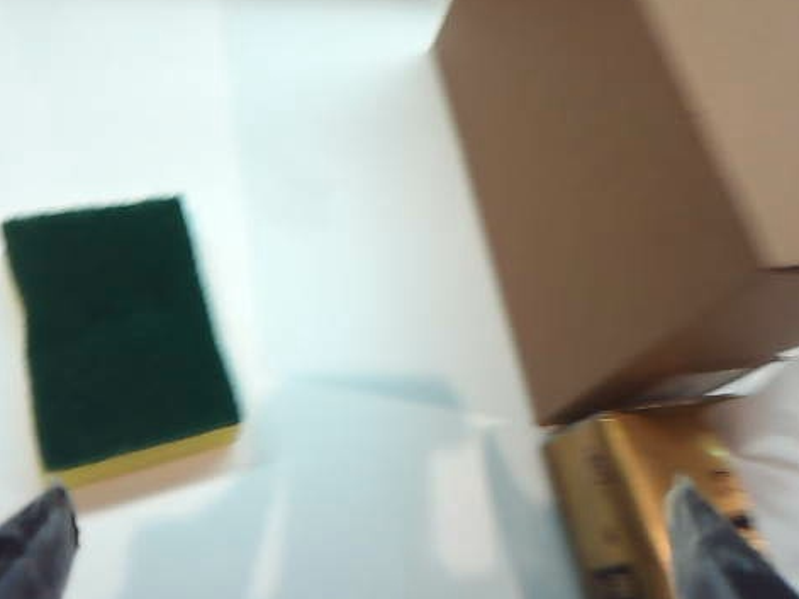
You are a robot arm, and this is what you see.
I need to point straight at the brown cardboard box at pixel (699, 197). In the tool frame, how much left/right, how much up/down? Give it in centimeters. right 9.1 cm, then down 4.0 cm
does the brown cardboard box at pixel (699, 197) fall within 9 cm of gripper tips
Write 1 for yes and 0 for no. 0
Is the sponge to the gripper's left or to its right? left
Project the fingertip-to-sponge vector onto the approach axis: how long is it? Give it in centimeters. about 15.1 cm
